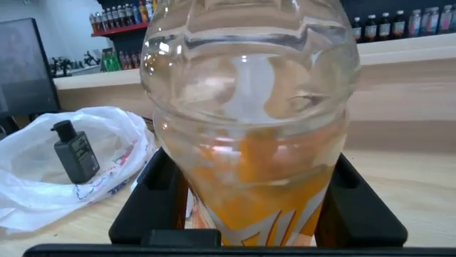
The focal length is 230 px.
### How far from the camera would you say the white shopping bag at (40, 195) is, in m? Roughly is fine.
0.44 metres

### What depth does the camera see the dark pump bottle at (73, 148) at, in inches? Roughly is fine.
19 inches

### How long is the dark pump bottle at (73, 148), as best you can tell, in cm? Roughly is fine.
14 centimetres

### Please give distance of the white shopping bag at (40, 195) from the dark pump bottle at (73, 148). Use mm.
105 millimetres

